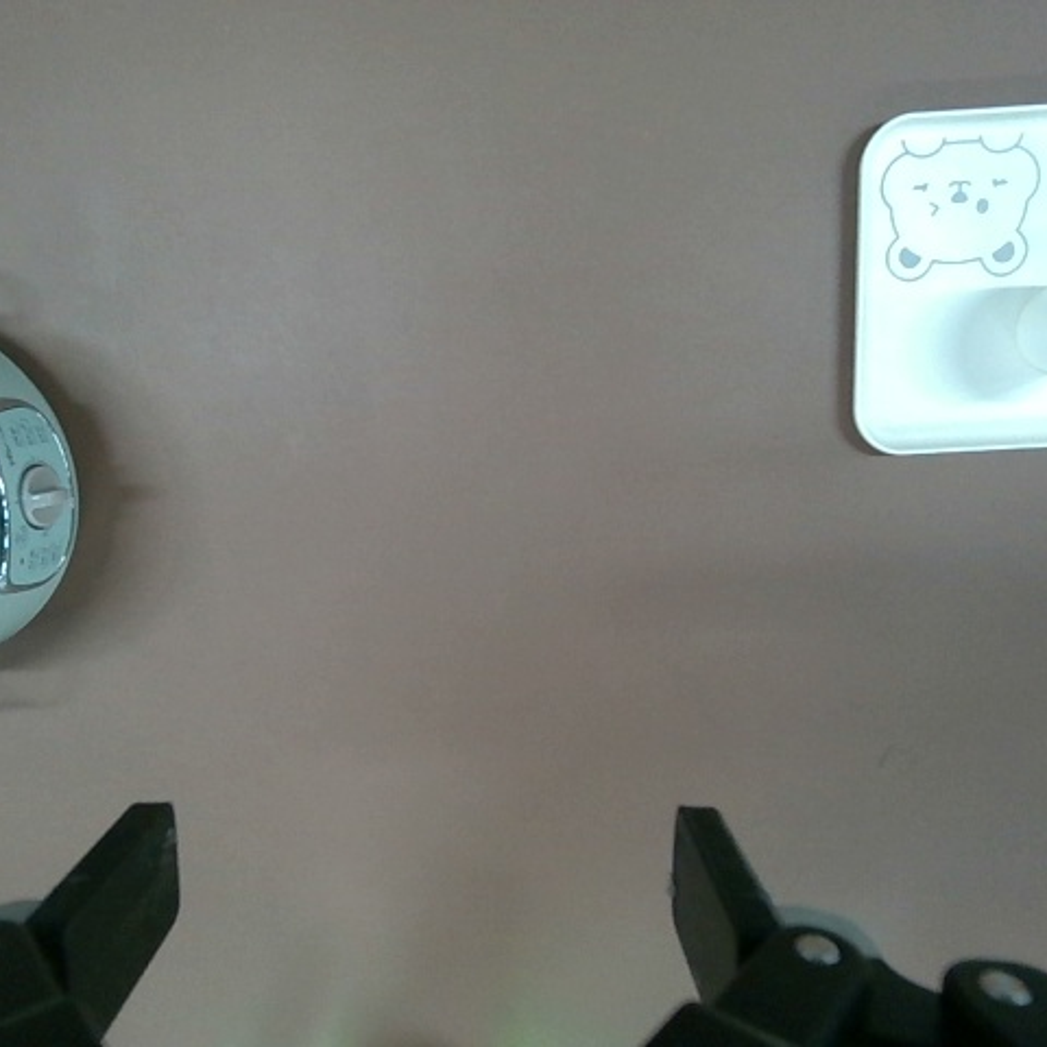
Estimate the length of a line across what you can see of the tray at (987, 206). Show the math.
Actual span ≈ 22.1 cm
Edge pixels: (1012, 107), (1012, 446)
Span in pixels = 446 - 107 = 339 px
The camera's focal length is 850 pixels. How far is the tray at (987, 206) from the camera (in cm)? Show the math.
Distance = focal length * actual span / span in pixels = 850 * 22.1 / 339 = 55.4 cm
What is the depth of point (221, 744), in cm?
65.0
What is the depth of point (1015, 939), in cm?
65.8
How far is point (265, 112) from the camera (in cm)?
56.4
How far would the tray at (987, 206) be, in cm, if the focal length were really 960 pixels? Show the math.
Distance = focal length * actual span / span in pixels = 960 * 22.1 / 339 = 62.6 cm
